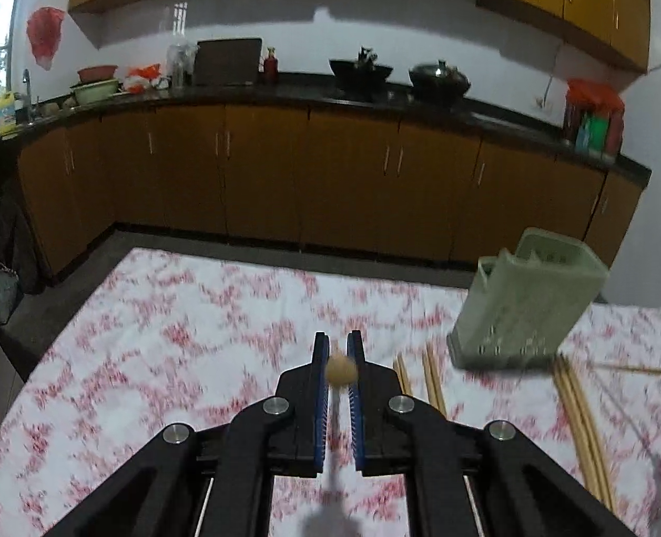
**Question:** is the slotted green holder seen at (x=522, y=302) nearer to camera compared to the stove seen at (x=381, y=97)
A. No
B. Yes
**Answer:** B. Yes

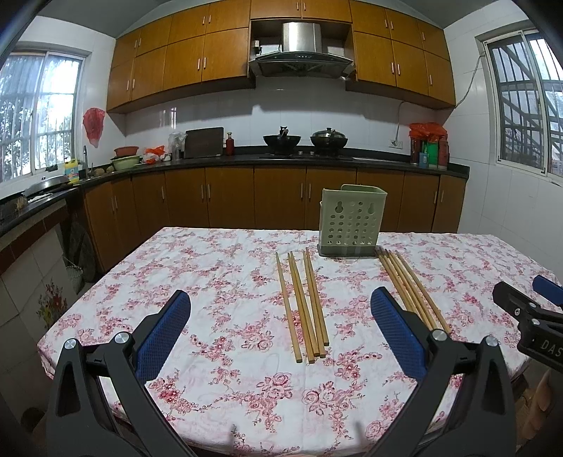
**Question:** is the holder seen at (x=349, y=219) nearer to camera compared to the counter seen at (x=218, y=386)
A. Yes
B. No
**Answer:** B. No

